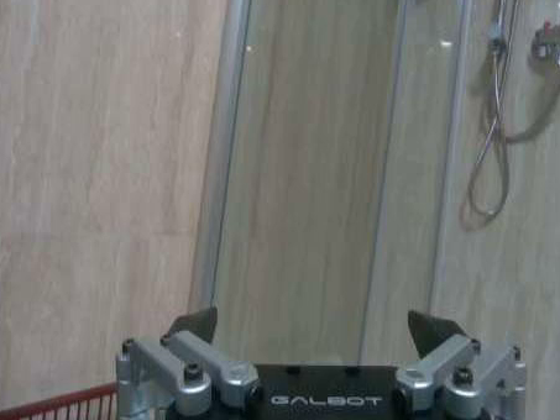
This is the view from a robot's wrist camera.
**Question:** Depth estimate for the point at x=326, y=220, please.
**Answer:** 71.4 centimeters

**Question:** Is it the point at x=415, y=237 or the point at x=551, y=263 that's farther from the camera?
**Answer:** the point at x=551, y=263

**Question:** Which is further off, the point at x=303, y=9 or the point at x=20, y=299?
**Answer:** the point at x=303, y=9

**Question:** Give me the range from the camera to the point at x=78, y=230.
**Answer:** 66.9 centimeters

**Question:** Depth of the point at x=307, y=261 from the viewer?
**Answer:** 73.1 centimeters

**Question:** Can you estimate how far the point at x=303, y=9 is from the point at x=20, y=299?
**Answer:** 60.2 centimeters

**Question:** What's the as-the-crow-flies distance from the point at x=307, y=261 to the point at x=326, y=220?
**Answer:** 6.7 centimeters

